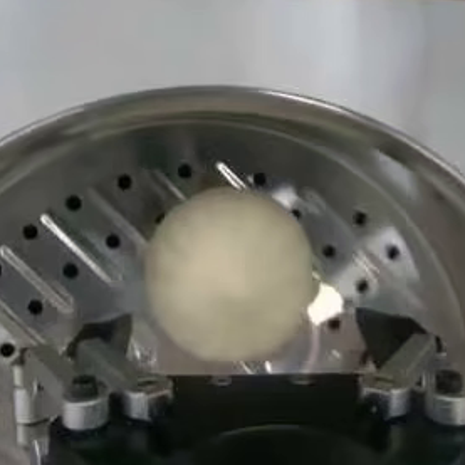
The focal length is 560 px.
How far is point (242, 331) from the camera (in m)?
0.216
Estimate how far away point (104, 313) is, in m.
0.253
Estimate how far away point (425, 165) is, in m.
0.196
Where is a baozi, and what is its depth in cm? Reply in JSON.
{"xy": [230, 276], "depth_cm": 21.3}
